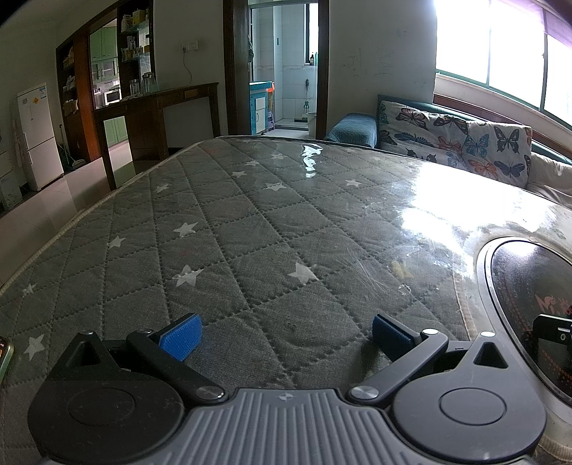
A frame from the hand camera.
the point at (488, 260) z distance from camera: 21.2 centimeters.
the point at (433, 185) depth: 34.7 centimeters.
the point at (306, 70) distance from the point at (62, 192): 369.5 centimeters.
